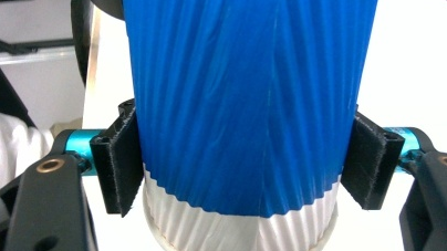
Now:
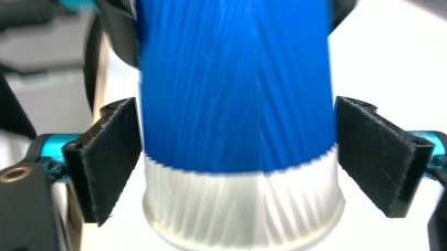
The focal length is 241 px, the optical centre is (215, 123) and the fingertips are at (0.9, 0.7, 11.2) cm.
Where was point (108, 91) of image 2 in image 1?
[99, 61]
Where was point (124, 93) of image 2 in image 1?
[116, 66]
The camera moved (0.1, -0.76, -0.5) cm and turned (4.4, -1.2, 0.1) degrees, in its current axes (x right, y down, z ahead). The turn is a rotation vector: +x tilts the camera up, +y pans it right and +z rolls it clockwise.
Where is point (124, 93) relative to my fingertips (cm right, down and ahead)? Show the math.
Same point in image 1: (116, 66)
Lens distortion: small
Corrected for the turn = (116, 66) rotated by (-4.4, 1.2, -0.1) degrees = (123, 86)
Disparity in y = 86 - 93 = -7 px, too small to triangulate
Depth ≈ 28.4 cm
Right of the camera = (x - centre x) · depth / focal length = (124 - 215) · 28.4 / 241 = -10.7 cm
Down from the camera = (y - centre y) · depth / focal length = (93 - 123) · 28.4 / 241 = -3.5 cm
Offset = (right, down, depth) - fingertips = (-10.7, -3.5, 28.4) - (0.9, 0.7, 11.2) = (-11.6, -4.2, 17.2) cm
Is that point where the fingertips would close? no
